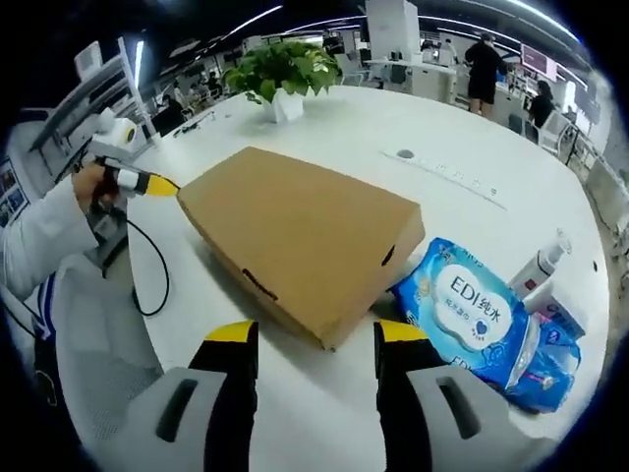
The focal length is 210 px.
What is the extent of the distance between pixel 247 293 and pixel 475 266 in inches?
11.20

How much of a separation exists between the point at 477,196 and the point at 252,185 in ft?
1.248

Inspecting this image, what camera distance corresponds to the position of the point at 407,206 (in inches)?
6.87

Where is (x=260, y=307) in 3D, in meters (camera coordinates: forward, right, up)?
(0.240, -0.068, -0.093)

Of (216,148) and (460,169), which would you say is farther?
(216,148)

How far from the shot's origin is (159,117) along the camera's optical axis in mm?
1813

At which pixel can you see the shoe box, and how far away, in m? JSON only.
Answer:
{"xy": [300, 236], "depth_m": 0.172}

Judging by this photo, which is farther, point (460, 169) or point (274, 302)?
point (460, 169)

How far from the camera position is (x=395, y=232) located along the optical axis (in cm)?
15.7

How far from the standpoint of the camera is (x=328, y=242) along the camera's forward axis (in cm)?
16.1

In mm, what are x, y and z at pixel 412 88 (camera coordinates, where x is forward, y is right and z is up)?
(2191, 1377, 2047)

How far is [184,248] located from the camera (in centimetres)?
33.1

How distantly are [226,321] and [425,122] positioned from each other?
2.300 feet

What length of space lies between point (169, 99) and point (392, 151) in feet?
20.556

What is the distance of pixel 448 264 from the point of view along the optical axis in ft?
0.635

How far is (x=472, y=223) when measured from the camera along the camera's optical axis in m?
0.261

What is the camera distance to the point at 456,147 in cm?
40.6

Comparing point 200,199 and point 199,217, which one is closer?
point 199,217

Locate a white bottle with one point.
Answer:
[543,264]
